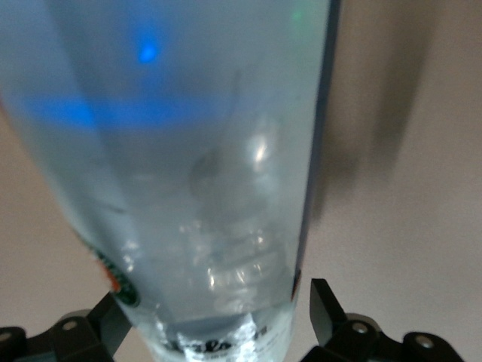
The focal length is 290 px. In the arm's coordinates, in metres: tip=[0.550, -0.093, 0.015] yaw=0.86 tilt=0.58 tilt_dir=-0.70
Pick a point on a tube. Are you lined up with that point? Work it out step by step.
Tube: pixel (188, 173)
Going straight down, the gripper lands at: (226, 260)
Error right in the image ≈ -0.008 m
Error up in the image ≈ 0.088 m
Image right, in the arm's axes = (cos(yaw), sin(yaw)) = (cos(0.86), sin(0.86)) = (0.652, 0.758)
Image up, in the arm's axes = (-sin(yaw), cos(yaw)) = (-0.758, 0.652)
Move = error right * image right + error up * image up = -0.008 * (0.652, 0.758) + 0.088 * (-0.758, 0.652) = (-0.072, 0.051) m
Goal = tip + move = (0.550, -0.093) + (-0.072, 0.051) = (0.478, -0.042) m
Distance to move = sqrt((-0.072)^2 + 0.051^2) = 0.088 m
Lined up (within 0.02 m)? 0.088 >= 0.02, so no
